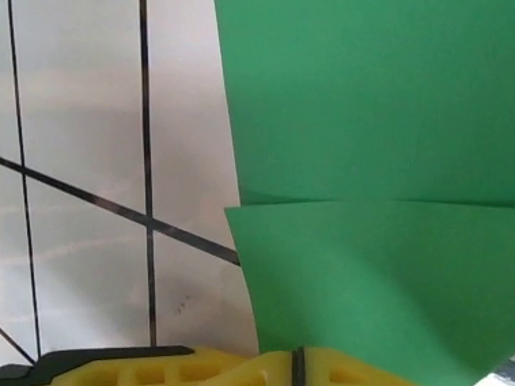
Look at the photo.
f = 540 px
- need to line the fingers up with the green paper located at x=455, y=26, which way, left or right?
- Relative to my fingers, the green paper located at x=455, y=26 is on my right.
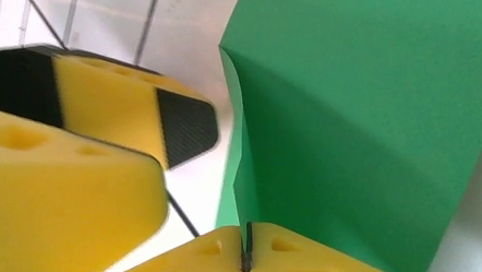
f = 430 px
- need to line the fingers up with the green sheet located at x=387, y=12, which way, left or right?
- Relative to my fingers, the green sheet located at x=387, y=12 is on my right.
